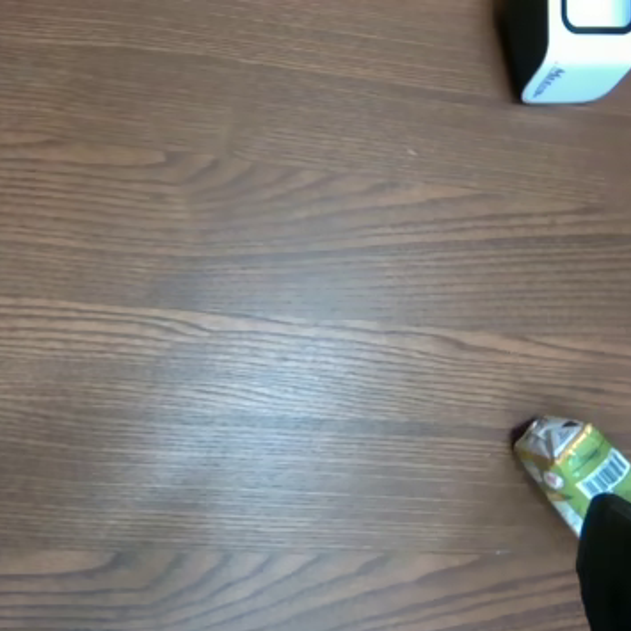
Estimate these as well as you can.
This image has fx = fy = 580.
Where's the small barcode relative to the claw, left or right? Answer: That's right.
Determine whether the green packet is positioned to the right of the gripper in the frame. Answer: yep
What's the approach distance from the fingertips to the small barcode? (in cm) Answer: That'd be 22.6cm.
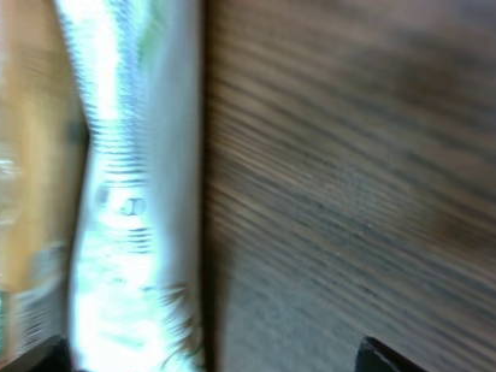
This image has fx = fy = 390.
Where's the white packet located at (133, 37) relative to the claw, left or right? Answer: That's left.
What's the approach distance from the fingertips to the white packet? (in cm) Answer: That'd be 4.8cm.
